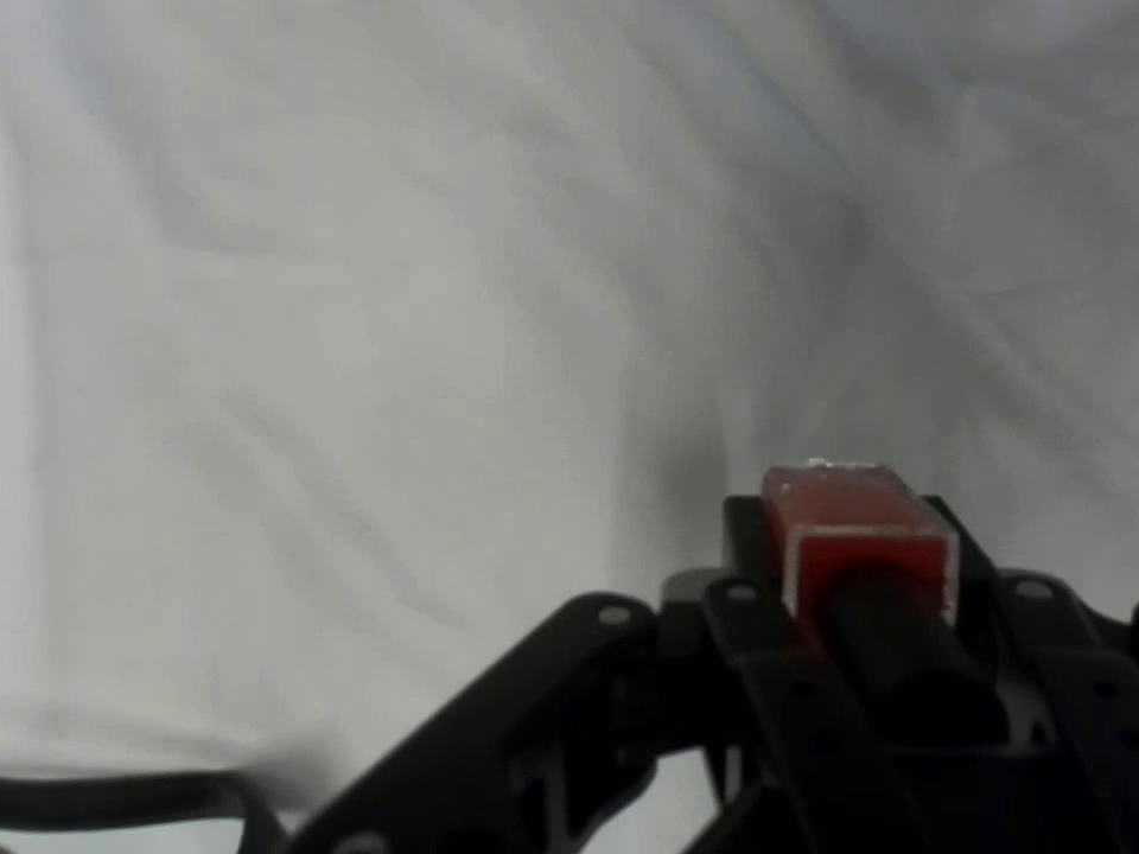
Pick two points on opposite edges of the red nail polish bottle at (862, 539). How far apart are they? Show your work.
True size ≈ 2.8 cm
Edges: (778, 548), (953, 530)
Size in pixels = √((953 - 778)² + (548 - 530)²) = 176 px
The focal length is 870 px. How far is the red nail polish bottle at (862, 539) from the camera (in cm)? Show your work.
Distance from the camera = focal length × true size / size in pixels = 870 × 2.8 / 176 = 13.8 cm
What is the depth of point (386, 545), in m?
0.221
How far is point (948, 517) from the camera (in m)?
0.163
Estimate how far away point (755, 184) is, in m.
0.198
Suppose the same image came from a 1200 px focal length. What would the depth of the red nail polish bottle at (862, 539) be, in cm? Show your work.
Distance from the camera = focal length × true size / size in pixels = 1200 × 2.8 / 176 = 19.1 cm
